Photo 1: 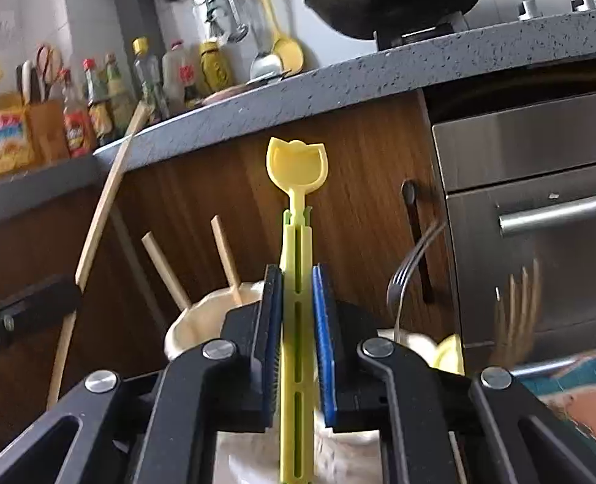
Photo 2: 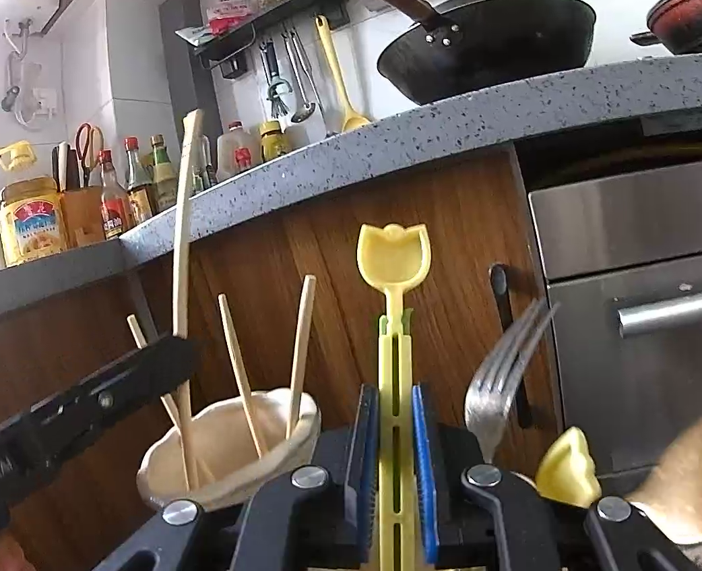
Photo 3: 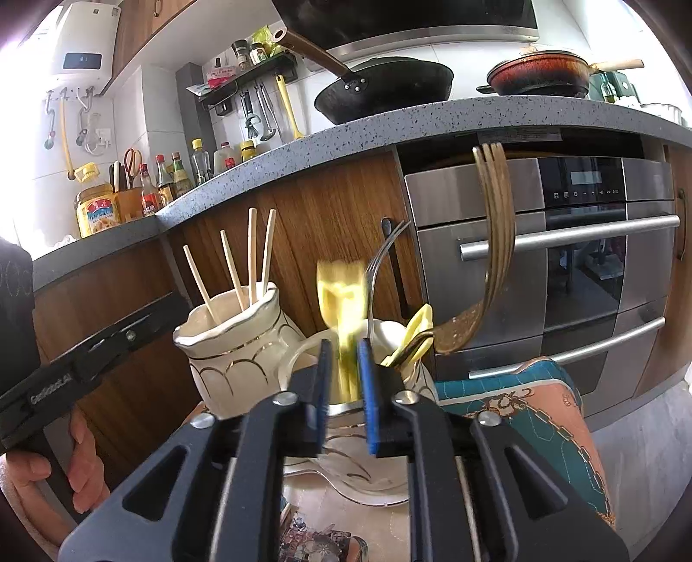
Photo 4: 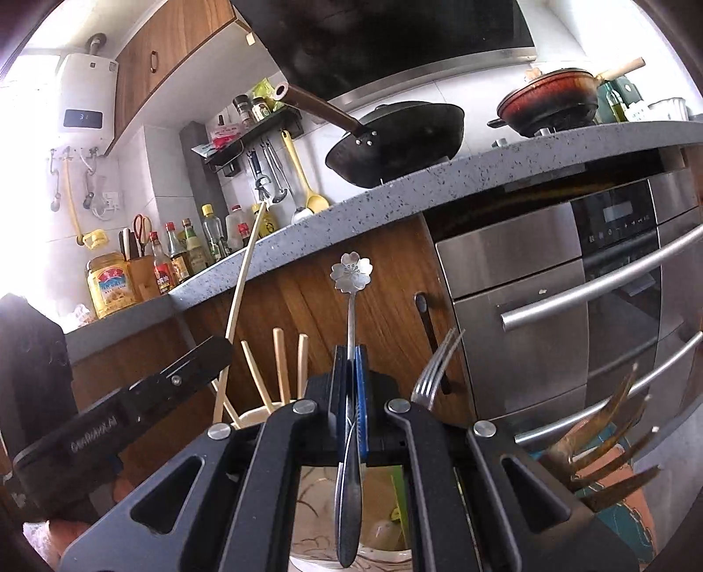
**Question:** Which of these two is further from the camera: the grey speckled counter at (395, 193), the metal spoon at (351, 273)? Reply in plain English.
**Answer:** The grey speckled counter is more distant.

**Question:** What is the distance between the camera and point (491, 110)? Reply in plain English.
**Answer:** Looks like 66.5 centimeters.

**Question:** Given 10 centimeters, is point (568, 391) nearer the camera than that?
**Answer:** No

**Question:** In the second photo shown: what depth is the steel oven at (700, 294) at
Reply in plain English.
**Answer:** About 22.9 centimeters from the camera.

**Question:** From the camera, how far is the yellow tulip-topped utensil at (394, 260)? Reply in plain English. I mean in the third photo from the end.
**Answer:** The yellow tulip-topped utensil at (394, 260) sits about 15.3 centimeters away.

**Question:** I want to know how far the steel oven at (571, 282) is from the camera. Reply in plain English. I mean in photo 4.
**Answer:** Approximately 26.7 centimeters.

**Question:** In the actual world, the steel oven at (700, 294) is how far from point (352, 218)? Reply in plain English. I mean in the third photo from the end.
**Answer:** Roughly 29.9 centimeters.

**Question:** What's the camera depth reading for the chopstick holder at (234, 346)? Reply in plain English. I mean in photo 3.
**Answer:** It's 14.0 centimeters away.

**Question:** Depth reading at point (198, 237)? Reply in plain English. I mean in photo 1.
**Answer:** It's roughly 51.4 centimeters from the lens.

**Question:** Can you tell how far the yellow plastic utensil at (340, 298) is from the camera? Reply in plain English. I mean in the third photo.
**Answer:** It's 14.7 centimeters away.

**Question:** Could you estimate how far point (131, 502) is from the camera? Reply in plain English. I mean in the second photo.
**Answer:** Point (131, 502) sits about 40.8 centimeters away.

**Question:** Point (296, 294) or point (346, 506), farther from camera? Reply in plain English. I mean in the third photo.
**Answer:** Point (296, 294) is further.

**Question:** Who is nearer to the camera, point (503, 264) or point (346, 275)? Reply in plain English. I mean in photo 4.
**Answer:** It's point (346, 275).

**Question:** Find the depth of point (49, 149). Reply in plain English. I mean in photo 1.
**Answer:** Around 78.4 centimeters.

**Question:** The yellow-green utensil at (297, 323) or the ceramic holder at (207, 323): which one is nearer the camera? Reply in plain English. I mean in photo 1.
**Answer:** The yellow-green utensil is closest.

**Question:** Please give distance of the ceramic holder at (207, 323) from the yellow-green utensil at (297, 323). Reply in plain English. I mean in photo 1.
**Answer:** Somewhere around 14.6 centimeters.

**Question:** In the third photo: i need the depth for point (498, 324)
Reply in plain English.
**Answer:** About 37.0 centimeters from the camera.

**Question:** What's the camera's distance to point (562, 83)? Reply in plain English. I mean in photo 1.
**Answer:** Depth: 33.2 centimeters.

